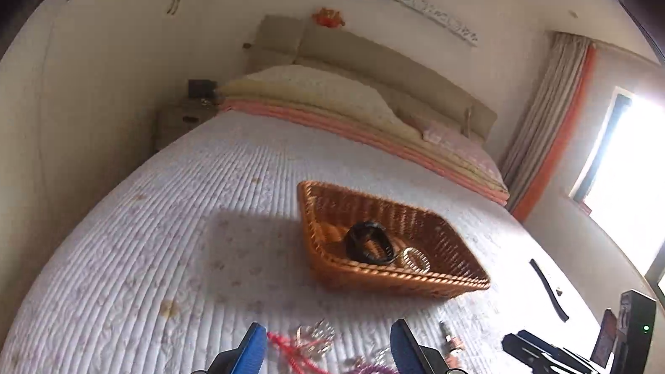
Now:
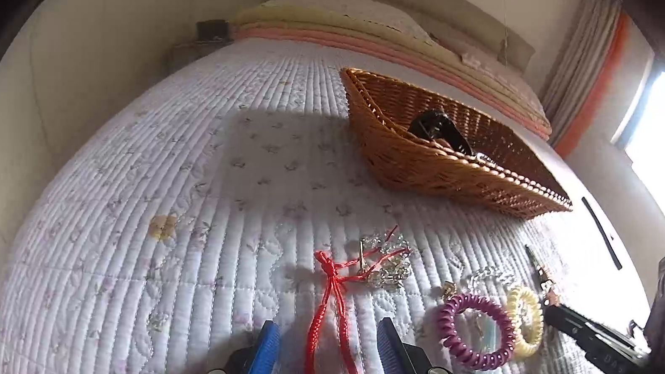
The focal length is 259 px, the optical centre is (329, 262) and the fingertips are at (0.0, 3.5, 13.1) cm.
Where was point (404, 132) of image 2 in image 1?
[329, 257]
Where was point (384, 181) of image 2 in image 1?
[322, 281]
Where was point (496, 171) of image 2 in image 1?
[403, 274]
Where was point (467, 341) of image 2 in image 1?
out of view
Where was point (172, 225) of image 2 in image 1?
[176, 309]
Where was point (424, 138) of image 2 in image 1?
[349, 254]
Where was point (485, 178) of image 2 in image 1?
[394, 281]
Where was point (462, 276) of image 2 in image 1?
[372, 350]
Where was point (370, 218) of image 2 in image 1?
[308, 311]
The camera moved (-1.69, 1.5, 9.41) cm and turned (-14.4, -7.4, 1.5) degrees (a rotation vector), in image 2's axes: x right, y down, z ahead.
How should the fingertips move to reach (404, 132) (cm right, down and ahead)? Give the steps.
Match in image 1: (329, 257)
Lens distortion: too large to triangulate
Depth by eye ≈ 14.8 cm
Right of the camera ≈ 4.8 cm
Down from the camera ≈ -8.4 cm
Offset = (right, down, depth) − fingertips = (4.8, -8.4, 14.8) − (0.0, 3.5, 13.1) = (4.8, -11.9, 1.7) cm
Between the fingers? no
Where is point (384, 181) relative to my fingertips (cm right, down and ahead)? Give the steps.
Match in image 1: (322, 281)
Lens distortion: too large to triangulate
Depth by eye ≈ 20.4 cm
Right of the camera ≈ 4.5 cm
Down from the camera ≈ -6.7 cm
Offset = (right, down, depth) − fingertips = (4.5, -6.7, 20.4) − (0.0, 3.5, 13.1) = (4.5, -10.2, 7.3) cm
Between the fingers? no
